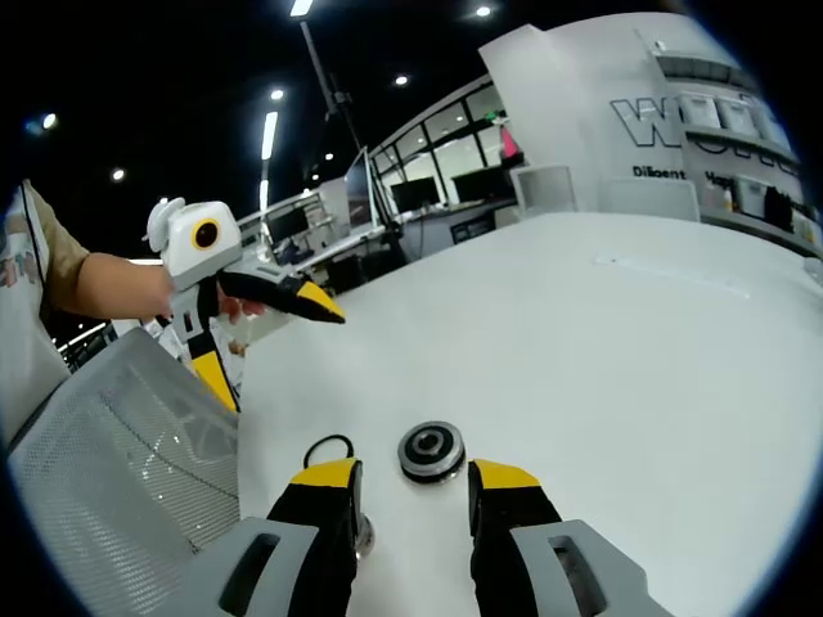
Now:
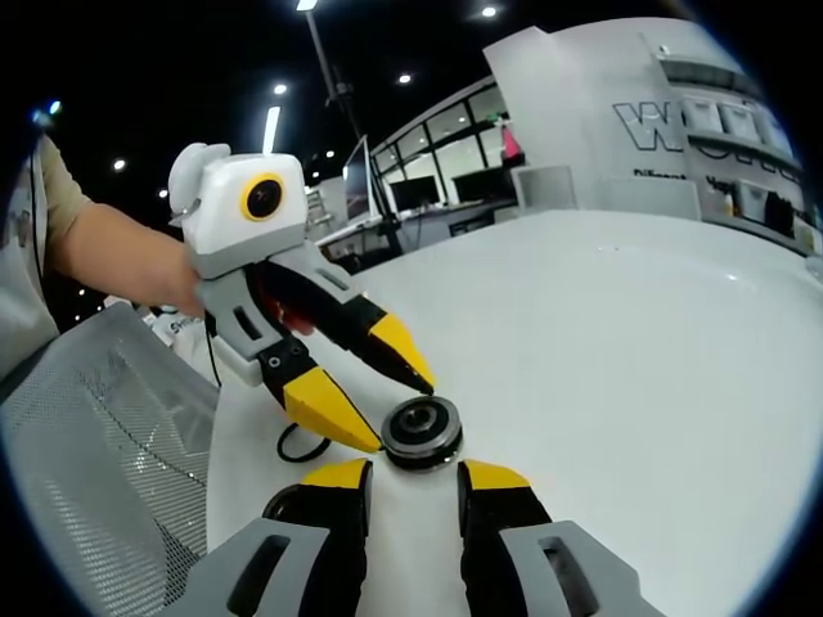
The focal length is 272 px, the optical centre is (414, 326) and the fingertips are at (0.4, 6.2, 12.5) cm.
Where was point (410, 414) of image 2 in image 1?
[421, 438]
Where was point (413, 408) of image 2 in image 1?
[424, 432]
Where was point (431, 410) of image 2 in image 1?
[439, 435]
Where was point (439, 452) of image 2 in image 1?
[446, 470]
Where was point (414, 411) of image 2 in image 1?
[425, 436]
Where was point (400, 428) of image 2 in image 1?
[413, 450]
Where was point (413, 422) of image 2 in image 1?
[424, 445]
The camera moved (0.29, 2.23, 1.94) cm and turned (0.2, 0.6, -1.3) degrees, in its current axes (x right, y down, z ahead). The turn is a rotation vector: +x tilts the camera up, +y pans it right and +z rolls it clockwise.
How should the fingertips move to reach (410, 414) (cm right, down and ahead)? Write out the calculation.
Match in image 1: (421, 438)
Lens distortion: too large to triangulate
Depth: about 13.9 cm
Right of the camera: about -0.2 cm
Down from the camera: about 4.7 cm
Offset = (right, down, depth) - fingertips = (-0.2, 4.7, 13.9) - (0.4, 6.2, 12.5) = (-0.6, -1.5, 1.4) cm
If I closed now, would that point be between the fingertips? maybe
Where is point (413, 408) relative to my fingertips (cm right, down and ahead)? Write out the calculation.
Match in image 1: (424, 432)
Lens distortion: too large to triangulate
Depth: about 14.3 cm
Right of the camera = (x - centre x) * depth / focal length = (413 - 414) * 14.3 / 272 = -0.1 cm
Down from the camera = (y - centre y) * depth / focal length = (408 - 326) * 14.3 / 272 = 4.3 cm
Offset = (right, down, depth) - fingertips = (-0.1, 4.3, 14.3) - (0.4, 6.2, 12.5) = (-0.5, -1.9, 1.8) cm
If I closed now, would that point be between the fingertips? no
